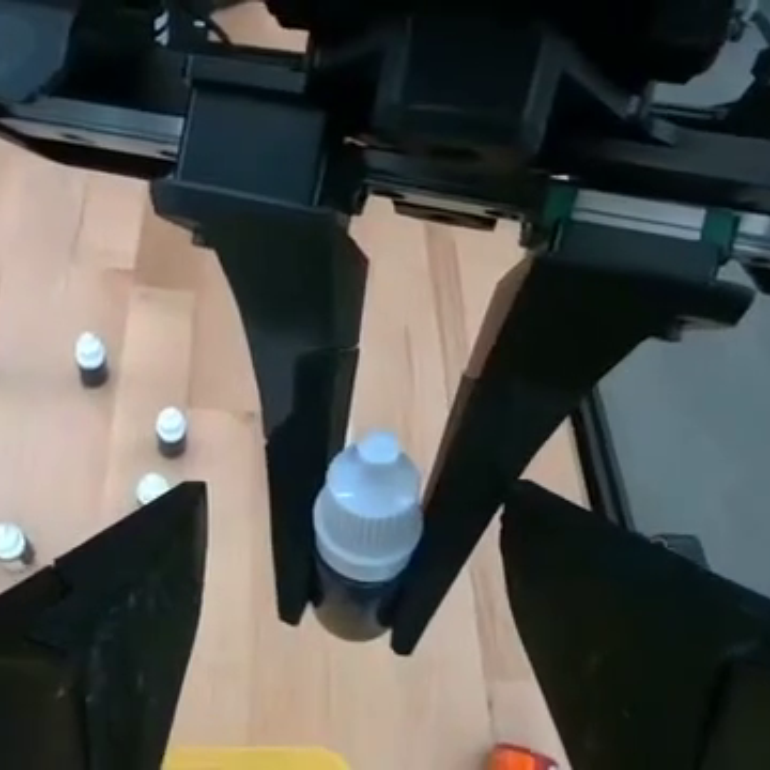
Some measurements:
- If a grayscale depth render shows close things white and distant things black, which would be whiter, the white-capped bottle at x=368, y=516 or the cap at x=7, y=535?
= the white-capped bottle
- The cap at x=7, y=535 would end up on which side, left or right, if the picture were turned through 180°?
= right
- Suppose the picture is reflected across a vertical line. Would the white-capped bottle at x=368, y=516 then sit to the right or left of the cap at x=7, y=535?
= left
